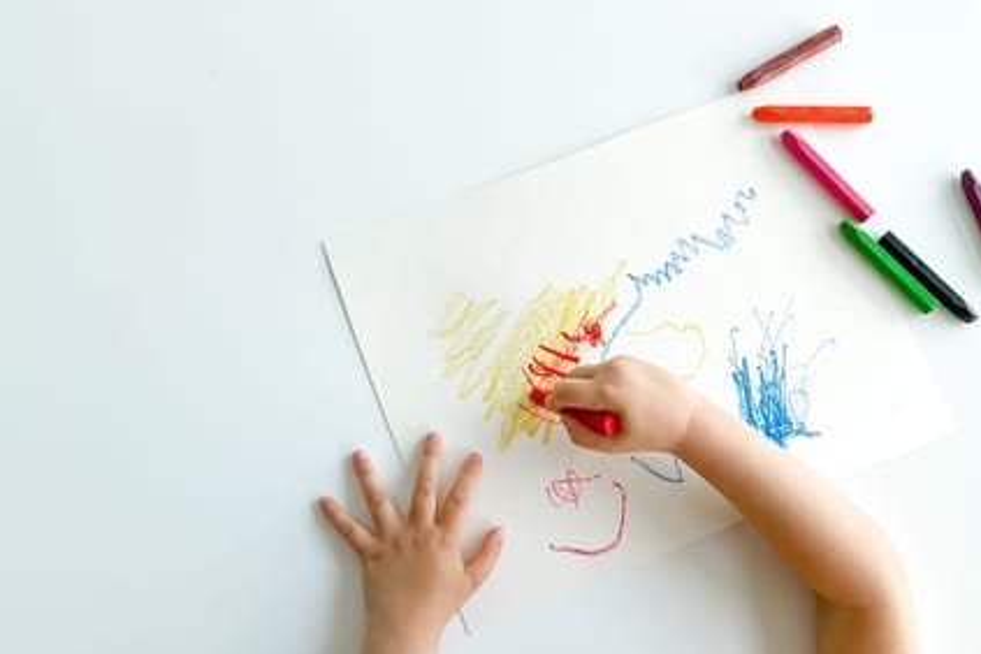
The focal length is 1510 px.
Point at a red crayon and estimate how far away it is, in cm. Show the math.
Pixel: (789, 59)
Edge pixels: (738, 86), (840, 28)
Size in pixels = sqrt((840 - 738)^2 + (86 - 28)^2) = 117 px
Actual size: about 6.3 cm
Depth = focal length * actual size / size in pixels = 1510 * 6.3 / 117 = 81.3 cm
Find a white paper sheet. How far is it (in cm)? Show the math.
Pixel: (643, 291)
Edge pixels: (365, 360), (907, 304)
Size in pixels = sqrt((907 - 365)^2 + (360 - 304)^2) = 545 px
Actual size: about 28.3 cm
Depth = focal length * actual size / size in pixels = 1510 * 28.3 / 545 = 78.4 cm
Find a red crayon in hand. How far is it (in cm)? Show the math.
Pixel: (585, 416)
Edge pixels: (532, 395), (620, 427)
Size in pixels = sqrt((620 - 532)^2 + (427 - 395)^2) = 94 px
Actual size: about 4.6 cm
Depth = focal length * actual size / size in pixels = 1510 * 4.6 / 94 = 73.9 cm
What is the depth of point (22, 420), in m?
0.75
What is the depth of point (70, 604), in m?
0.74
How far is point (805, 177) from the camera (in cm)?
80.5
